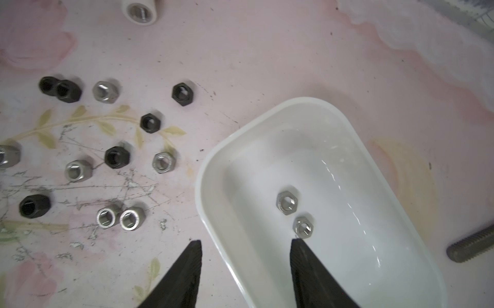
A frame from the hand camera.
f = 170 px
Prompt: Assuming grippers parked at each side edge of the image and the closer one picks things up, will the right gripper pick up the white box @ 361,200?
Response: yes

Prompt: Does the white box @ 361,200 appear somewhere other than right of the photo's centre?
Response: no

